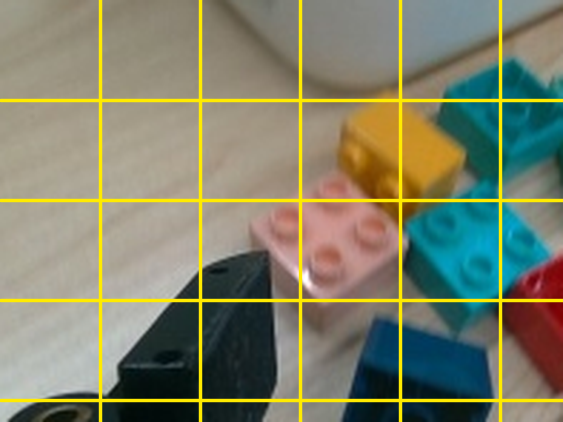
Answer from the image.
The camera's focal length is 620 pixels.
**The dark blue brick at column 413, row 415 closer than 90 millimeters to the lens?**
no

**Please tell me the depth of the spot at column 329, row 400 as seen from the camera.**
162 millimeters

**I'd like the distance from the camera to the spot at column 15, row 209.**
196 millimeters

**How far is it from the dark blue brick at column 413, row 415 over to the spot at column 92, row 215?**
112 millimeters

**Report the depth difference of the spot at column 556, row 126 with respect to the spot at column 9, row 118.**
-29 millimeters

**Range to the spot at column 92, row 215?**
195 millimeters

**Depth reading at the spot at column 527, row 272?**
157 millimeters

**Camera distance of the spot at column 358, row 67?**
205 millimeters

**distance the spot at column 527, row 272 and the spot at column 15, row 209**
147 millimeters

